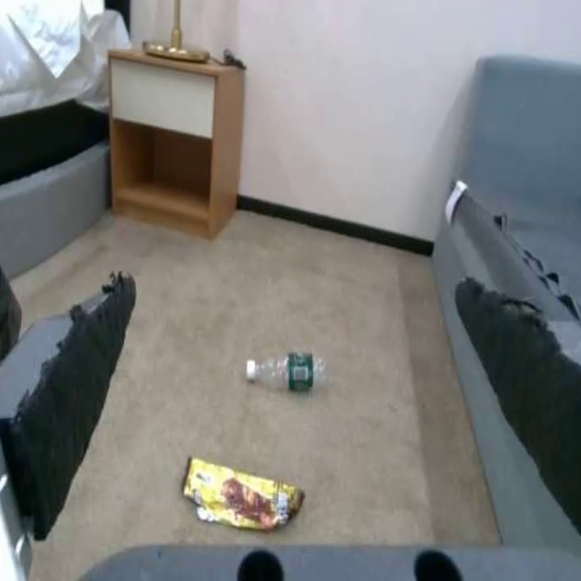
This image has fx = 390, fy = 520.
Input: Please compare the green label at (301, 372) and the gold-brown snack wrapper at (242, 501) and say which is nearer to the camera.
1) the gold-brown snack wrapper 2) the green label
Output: 1
